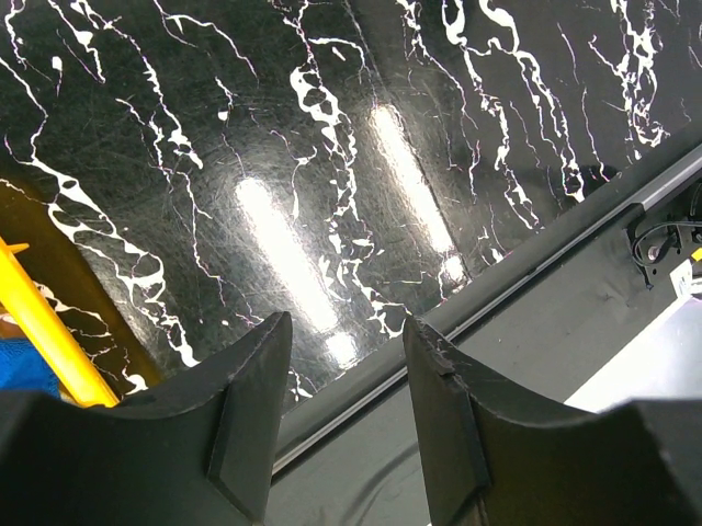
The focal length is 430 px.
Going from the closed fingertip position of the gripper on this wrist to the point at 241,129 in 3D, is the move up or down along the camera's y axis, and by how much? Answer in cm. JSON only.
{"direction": "up", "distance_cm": 10.7}

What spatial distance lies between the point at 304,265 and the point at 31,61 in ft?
0.63

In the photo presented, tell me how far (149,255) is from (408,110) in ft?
0.68

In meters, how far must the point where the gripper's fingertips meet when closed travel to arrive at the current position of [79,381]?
0.14

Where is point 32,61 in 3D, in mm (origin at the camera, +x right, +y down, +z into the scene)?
(-174, -111, 229)

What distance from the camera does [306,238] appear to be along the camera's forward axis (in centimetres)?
29.7

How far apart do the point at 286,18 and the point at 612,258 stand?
14.06 inches

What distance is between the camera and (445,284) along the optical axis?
0.34 metres

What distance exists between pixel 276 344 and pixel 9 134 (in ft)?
0.71

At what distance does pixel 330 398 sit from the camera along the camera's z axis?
317 millimetres

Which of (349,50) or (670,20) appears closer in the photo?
(349,50)

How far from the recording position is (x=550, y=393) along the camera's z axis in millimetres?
393

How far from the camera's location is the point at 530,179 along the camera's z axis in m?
0.36

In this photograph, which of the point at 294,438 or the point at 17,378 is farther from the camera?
the point at 294,438

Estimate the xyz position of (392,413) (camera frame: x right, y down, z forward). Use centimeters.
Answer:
(3.1, 11.6, 33.6)

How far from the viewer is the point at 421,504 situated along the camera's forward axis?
0.35 m

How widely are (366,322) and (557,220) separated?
0.664 ft

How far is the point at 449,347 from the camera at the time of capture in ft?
0.35

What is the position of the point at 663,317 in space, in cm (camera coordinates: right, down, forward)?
(32.7, 5.3, 44.5)

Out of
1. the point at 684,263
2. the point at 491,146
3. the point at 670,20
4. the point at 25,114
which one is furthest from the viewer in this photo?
the point at 684,263

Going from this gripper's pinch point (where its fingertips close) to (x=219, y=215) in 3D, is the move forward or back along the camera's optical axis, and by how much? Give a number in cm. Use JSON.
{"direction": "forward", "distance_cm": 12.5}

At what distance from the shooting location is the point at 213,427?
6.9 centimetres

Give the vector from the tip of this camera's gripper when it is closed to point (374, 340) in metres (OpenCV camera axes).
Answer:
(0.019, 0.036, 0.176)

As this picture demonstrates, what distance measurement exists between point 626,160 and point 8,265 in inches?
18.92

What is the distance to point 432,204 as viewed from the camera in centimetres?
33.2

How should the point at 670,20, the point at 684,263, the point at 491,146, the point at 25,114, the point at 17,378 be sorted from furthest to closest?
the point at 684,263 → the point at 670,20 → the point at 491,146 → the point at 25,114 → the point at 17,378
